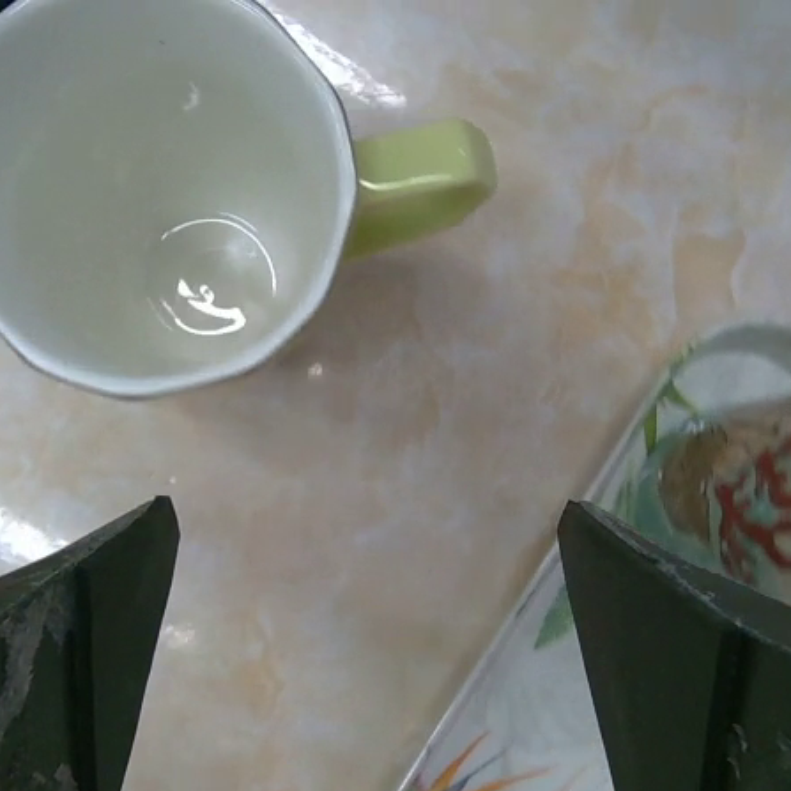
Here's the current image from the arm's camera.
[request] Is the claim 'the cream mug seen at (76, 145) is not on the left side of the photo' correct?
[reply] No.
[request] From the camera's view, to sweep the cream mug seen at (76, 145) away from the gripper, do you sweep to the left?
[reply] Yes.
